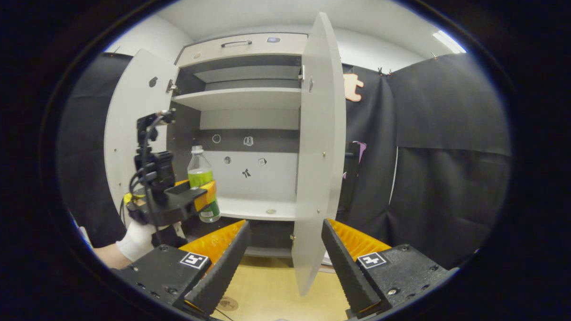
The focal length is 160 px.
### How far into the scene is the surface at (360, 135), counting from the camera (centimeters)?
It's about 88.7 centimeters away.

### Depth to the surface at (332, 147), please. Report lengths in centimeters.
Roughly 17.9 centimeters.

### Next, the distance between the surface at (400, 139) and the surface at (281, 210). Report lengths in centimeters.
Close to 91.1 centimeters.

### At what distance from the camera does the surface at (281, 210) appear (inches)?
The depth is 19.7 inches.

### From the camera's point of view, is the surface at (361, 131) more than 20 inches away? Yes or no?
yes

